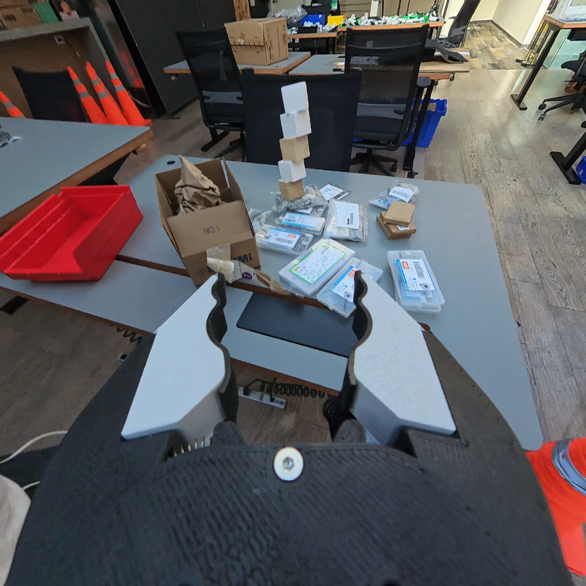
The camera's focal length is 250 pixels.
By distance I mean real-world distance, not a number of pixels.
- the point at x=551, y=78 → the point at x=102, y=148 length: 243.5 in.
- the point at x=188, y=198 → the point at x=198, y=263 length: 5.1 in.
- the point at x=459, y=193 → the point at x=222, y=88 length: 88.4 in.
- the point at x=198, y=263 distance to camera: 20.6 in.
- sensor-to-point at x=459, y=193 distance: 29.6 in.
